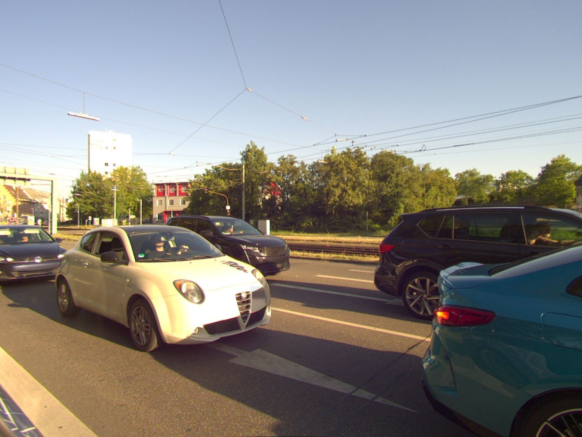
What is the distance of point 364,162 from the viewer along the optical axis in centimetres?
4745

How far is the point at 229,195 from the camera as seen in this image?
6731 cm

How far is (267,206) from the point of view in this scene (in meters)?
59.6

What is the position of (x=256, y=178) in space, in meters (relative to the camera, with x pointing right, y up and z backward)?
(-6.08, 6.74, -63.53)

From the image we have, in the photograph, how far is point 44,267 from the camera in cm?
885

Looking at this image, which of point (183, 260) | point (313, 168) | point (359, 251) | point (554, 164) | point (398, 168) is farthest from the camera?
point (554, 164)

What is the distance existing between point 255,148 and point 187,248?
56.8 meters

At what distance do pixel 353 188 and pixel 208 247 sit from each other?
44.8 metres

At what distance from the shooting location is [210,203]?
62651 millimetres

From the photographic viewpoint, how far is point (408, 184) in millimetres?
49206

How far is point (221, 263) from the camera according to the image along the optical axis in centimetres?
472

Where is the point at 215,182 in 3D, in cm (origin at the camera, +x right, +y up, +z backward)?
(-1313, 601, -6319)

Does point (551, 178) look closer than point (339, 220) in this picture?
No

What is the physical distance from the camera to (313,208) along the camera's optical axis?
5289 centimetres

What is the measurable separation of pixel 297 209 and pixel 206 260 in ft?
157

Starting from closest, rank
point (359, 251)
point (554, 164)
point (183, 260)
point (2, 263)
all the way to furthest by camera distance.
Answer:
point (183, 260) → point (2, 263) → point (359, 251) → point (554, 164)

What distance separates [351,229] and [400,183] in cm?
851

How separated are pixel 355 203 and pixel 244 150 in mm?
25789

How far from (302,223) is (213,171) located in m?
26.0

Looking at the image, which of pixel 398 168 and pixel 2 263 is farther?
pixel 398 168

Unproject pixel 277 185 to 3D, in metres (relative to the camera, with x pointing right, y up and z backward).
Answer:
(-2.05, 4.97, -56.45)

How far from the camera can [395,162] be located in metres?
47.9

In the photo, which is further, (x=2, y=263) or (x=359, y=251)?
(x=359, y=251)
